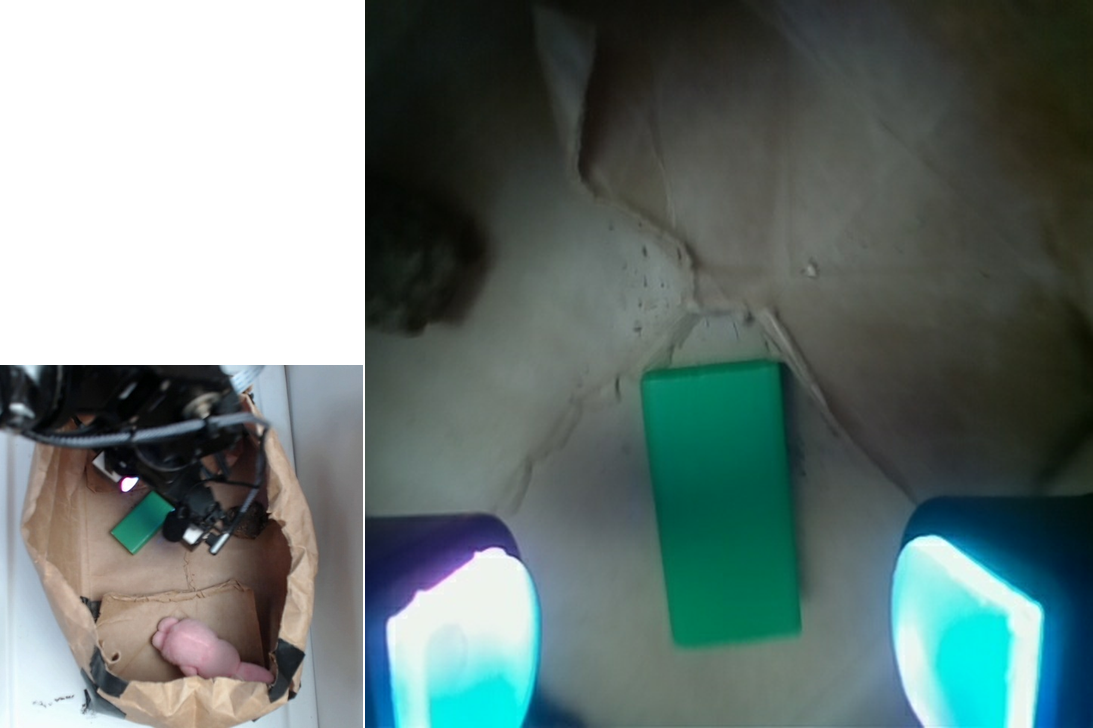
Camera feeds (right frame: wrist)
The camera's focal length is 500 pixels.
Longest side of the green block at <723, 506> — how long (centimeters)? 6.0 cm
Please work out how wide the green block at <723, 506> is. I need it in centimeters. 2.9 cm
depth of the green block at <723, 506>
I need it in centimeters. 10.5 cm
